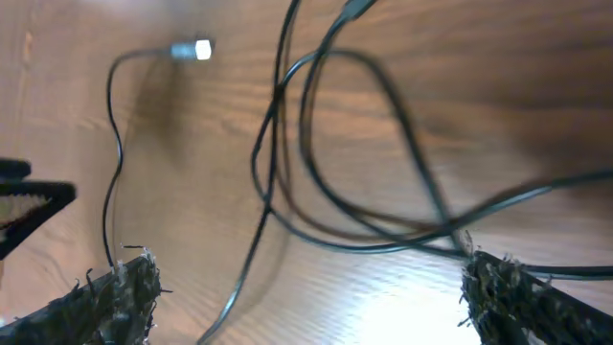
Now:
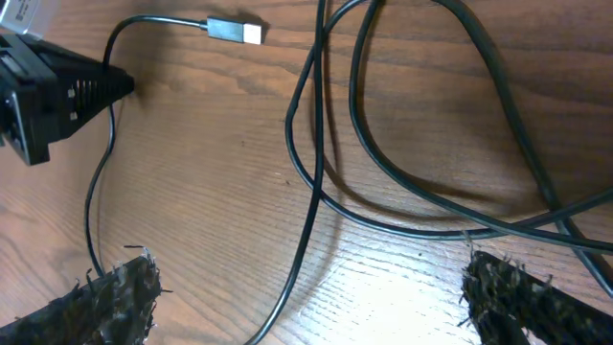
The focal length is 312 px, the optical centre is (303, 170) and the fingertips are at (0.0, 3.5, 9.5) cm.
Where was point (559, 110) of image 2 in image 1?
[448, 147]
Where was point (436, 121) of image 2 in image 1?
[363, 156]
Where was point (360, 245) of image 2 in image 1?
[309, 259]
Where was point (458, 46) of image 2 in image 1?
[376, 96]
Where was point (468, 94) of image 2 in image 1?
[385, 134]
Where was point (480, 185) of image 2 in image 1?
[394, 208]
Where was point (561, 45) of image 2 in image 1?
[444, 96]
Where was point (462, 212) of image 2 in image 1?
[375, 231]
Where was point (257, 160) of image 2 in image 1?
[236, 189]
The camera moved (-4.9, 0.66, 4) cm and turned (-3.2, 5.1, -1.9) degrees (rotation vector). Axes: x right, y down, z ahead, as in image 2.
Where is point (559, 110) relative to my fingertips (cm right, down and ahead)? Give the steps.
Same point in image 1: (448, 147)
Lens distortion: small
With the camera's turn undone = (448, 147) rotated by (3.2, -5.1, 1.9) degrees = (417, 135)
Disparity in x = 417 - 559 = -142 px
Pixels from centre = 417 - 303 = 114 px
Depth = (focal length * move right - pixels from centre * move ahead) / disparity = (312 * (-4.9) - 114 * 4) / (-142) = (-1528.8 - 456) / (-142) = -1984.8 / (-142) = 14.0 cm
Right of the camera ≈ 11.7 cm
Down from the camera ≈ -2.7 cm
From the fingertips = (right, down, depth) - fingertips = (11.7, -2.7, 14.0) - (0.0, 3.5, 9.5) = (11.7, -6.2, 4.5) cm
Would the fingertips close on that exact spot? no
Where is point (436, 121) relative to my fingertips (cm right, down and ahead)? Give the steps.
Same point in image 1: (363, 156)
Lens distortion: small
With the camera's turn undone = (363, 156) rotated by (3.2, -5.1, 1.9) degrees = (335, 140)
Disparity in x = 335 - 436 = -101 px
Pixels from centre = 335 - 303 = 32 px
Depth = (focal length * move right - pixels from centre * move ahead) / disparity = (312 * (-4.9) - 32 * 4) / (-101) = (-1528.8 - 128) / (-101) = -1656.8 / (-101) = 16.4 cm
Right of the camera = (x - centre x) * depth / focal length = (436 - 303) * 16.4 / 312 = 7.0 cm
Down from the camera = (y - centre y) * depth / focal length = (121 - 170) * 16.4 / 312 = -2.6 cm
From the fingertips = (right, down, depth) - fingertips = (7.0, -2.6, 16.4) - (0.0, 3.5, 9.5) = (7.0, -6.1, 6.9) cm
Would the fingertips close on that exact spot? no
